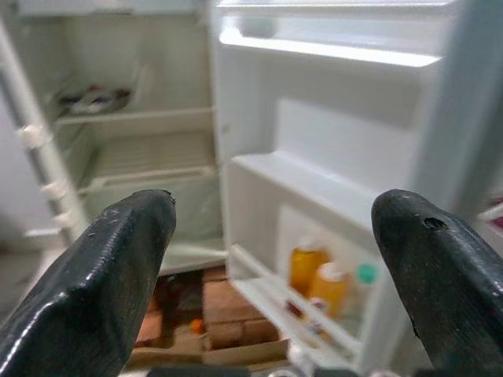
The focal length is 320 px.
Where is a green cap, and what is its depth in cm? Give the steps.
Position in the image: (365, 271)
Opposite edges: (366, 264), (366, 283)
Span in pixels = 283 - 264 = 19 px
True span: about 3.0 cm
Distance = focal length * true span / span in pixels = 320 * 3.0 / 19 = 50.5 cm
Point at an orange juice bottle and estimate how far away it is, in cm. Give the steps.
Position in the image: (310, 255)
Opposite edges: (290, 257), (315, 272)
Span in pixels = sqrt((315 - 290)^2 + (272 - 257)^2) = 29 px
True span: about 5.3 cm
Distance = focal length * true span / span in pixels = 320 * 5.3 / 29 = 58.5 cm
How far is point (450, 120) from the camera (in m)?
0.293
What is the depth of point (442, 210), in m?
0.081
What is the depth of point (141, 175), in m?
0.832
